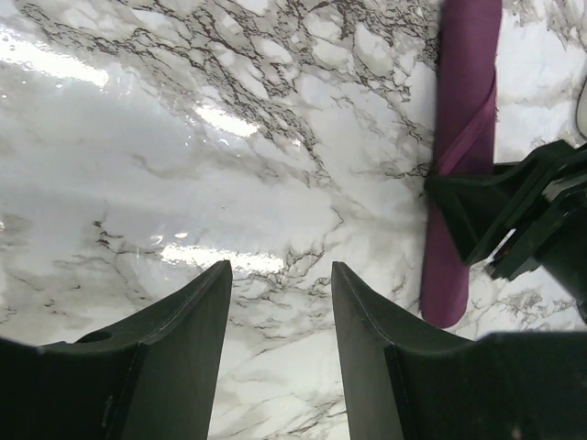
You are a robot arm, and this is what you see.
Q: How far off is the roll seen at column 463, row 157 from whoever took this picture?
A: 27 cm
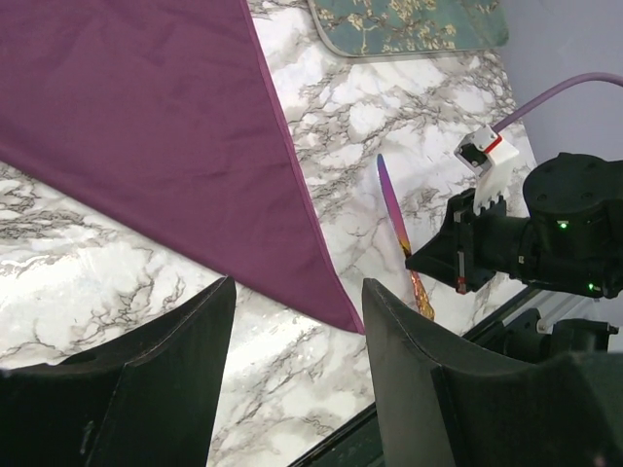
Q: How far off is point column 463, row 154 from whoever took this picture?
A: 36 cm
